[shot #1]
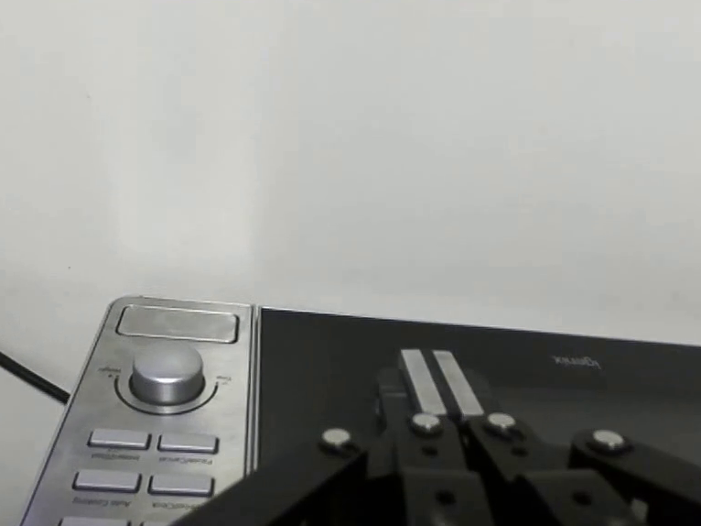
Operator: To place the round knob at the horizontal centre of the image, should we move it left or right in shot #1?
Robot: right
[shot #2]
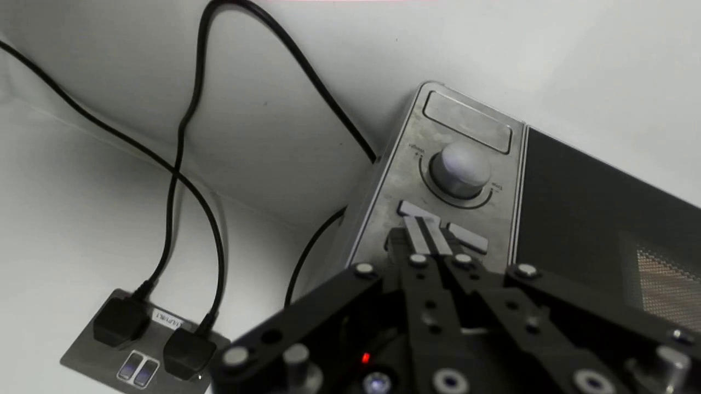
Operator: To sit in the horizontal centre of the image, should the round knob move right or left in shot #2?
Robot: left
